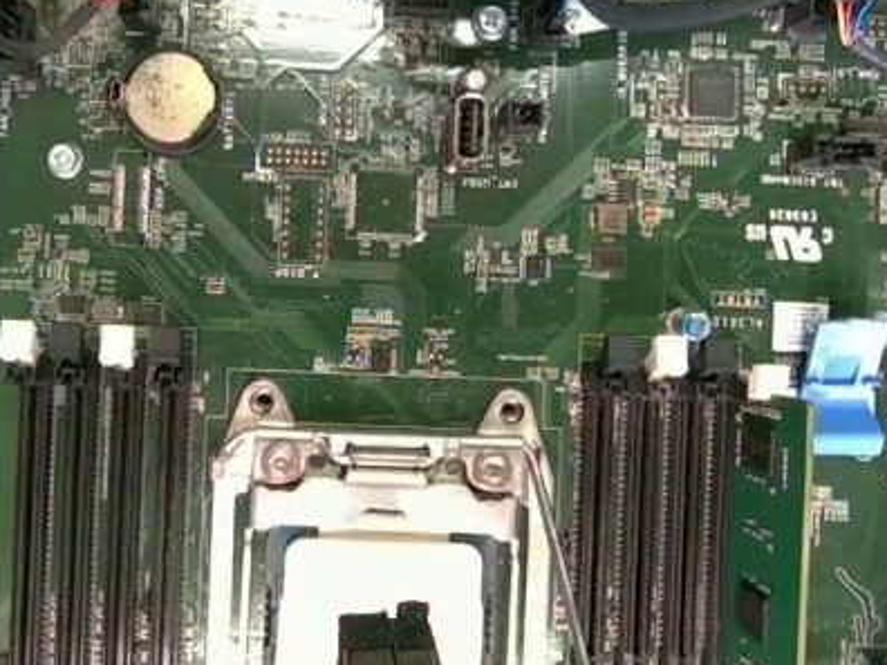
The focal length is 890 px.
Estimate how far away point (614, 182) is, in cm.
20.2
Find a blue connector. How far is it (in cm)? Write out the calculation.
Location: (845, 357)
Edge pixels: (841, 454), (847, 320)
Span in pixels = √((847 − 841)² + (454 − 320)²) = 134 px
Actual span ≈ 3.0 cm
Distance = focal length × actual span / span in pixels = 890 × 3.0 / 134 = 19.9 cm
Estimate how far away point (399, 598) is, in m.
0.19
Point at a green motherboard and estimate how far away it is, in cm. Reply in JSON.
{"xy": [393, 204], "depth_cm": 20.0}
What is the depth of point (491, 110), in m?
0.20
